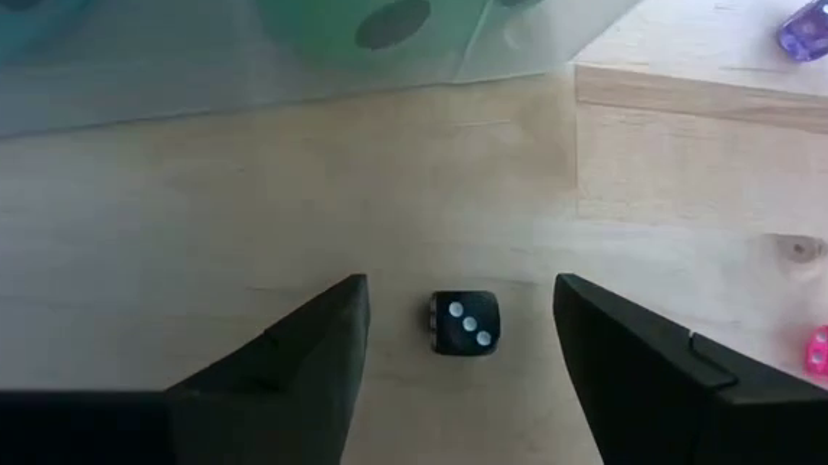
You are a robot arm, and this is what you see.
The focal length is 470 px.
> Because of the small purple die at (821, 23), which side of the frame is the safe lane, right or left?
Left
> Which direction, left or right, do you sweep the small purple die at (821, 23) to get it farther from the gripper, as the camera sees it?
Right
